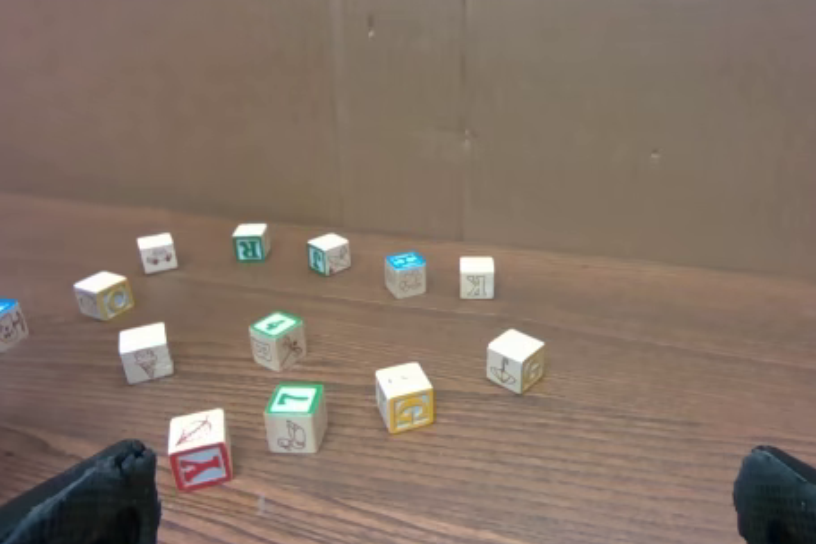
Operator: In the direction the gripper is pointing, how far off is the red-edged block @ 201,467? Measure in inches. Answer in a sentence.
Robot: Depth-wise, along the approach, the red-edged block @ 201,467 lies in front of the fingers by 6.8 in.
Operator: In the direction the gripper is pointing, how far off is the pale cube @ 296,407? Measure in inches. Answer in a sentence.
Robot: Depth-wise, along the approach, the pale cube @ 296,407 lies in front of the fingers by 8.1 in.
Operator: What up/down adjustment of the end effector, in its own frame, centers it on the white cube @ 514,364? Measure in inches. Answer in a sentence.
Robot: The up/down move of the end effector in its own frame that lines it up with the white cube @ 514,364 is 6.2 in down.
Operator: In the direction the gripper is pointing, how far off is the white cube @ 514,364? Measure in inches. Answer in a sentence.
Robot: Depth-wise, along the approach, the white cube @ 514,364 lies in front of the fingers by 10.2 in.
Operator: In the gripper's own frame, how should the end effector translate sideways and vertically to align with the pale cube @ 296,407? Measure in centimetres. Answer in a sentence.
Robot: The alignment correction needed for the pale cube @ 296,407 in the end effector's frame is 9.9 cm to the left and 15.2 cm down.
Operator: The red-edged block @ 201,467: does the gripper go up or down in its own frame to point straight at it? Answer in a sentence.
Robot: In the gripper's frame, the vertical direction toward the red-edged block @ 201,467 is down.
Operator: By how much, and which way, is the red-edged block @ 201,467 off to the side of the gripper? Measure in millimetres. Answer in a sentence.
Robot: Relative to the jaws, the side-to-side position of the red-edged block @ 201,467 is 146 mm to the left.
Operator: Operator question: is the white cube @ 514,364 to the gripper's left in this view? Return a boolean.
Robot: false
